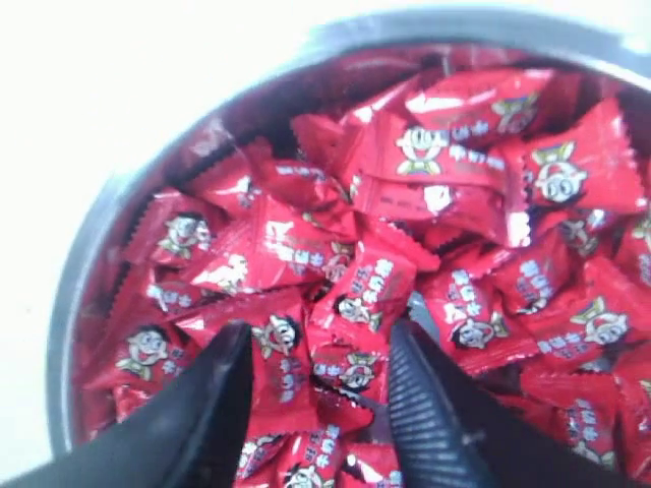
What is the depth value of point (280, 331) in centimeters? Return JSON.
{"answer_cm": 15.9}
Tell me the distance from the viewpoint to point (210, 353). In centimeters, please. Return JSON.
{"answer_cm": 9.6}
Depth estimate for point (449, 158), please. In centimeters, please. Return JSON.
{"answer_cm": 12.9}
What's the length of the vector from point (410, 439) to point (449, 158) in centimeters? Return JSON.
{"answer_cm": 6.8}
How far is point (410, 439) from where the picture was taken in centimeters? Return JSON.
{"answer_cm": 9.8}
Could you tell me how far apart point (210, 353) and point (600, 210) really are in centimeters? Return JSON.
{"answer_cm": 11.1}
